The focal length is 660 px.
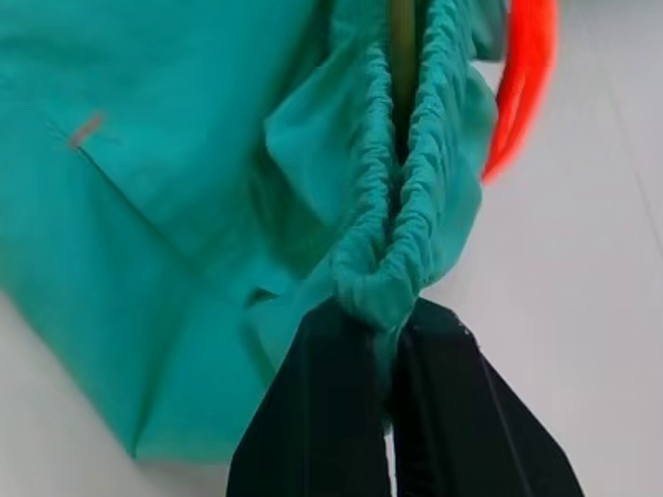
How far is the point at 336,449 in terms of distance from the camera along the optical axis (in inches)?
2.50

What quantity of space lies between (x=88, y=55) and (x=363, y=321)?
12.2 cm

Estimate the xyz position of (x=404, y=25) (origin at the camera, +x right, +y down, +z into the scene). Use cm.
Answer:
(1.2, -3.5, 10.5)

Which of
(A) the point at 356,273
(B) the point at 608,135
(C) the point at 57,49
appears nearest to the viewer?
(A) the point at 356,273

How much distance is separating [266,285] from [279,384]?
4.08 inches

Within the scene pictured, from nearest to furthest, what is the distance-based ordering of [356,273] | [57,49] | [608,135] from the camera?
[356,273] → [57,49] → [608,135]

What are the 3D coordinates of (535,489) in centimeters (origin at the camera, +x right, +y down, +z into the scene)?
(2.0, 2.4, 6.4)

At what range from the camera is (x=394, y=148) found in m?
0.09

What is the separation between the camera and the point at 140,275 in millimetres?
167

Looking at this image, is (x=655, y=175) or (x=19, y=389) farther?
(x=655, y=175)

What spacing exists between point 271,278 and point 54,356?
0.06m

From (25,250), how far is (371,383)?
0.12m

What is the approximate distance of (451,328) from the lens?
0.08 meters

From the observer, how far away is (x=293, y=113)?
0.13 meters

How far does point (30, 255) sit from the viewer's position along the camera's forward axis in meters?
0.16

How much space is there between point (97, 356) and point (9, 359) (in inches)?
0.96

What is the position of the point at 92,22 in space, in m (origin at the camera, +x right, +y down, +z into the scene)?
(-0.060, -0.057, 0.162)

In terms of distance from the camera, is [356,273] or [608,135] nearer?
[356,273]

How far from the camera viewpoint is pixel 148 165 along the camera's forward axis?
166mm

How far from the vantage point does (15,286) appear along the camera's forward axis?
0.16m

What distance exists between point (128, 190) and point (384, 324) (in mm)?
107

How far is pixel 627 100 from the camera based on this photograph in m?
0.30
